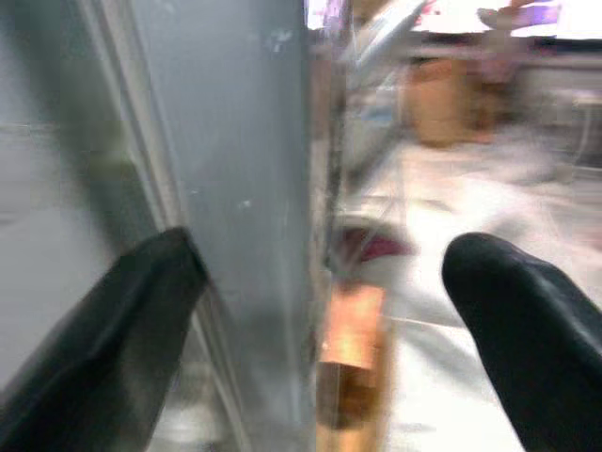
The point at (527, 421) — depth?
Looks like 0.071 meters.
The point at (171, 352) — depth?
Looks like 0.077 meters.
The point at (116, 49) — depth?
Looks like 0.073 meters.
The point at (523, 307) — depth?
Looks like 0.071 meters.
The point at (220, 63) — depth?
Looks like 0.068 meters.
